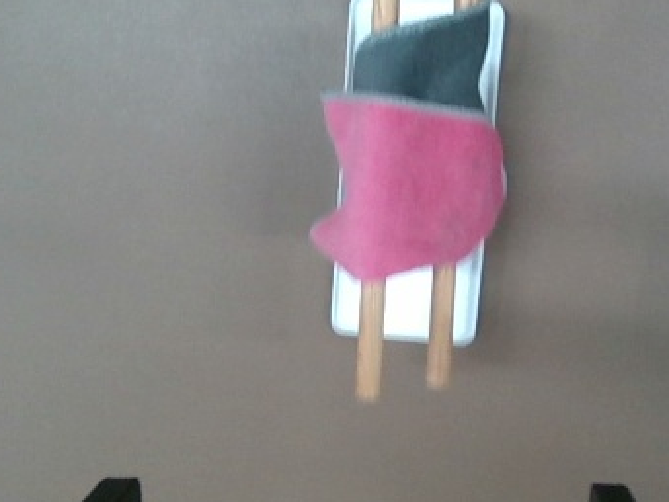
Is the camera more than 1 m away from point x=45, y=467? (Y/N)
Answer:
N
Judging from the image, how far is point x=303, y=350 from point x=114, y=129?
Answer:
I get 21.2 cm.
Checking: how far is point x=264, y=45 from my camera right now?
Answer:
It's roughly 53.9 cm from the lens.
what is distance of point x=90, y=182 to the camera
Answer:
I'd say 57.6 cm.
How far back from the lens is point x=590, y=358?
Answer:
Roughly 54.3 cm.
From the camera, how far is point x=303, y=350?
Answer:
The camera is 57.5 cm from point x=303, y=350.
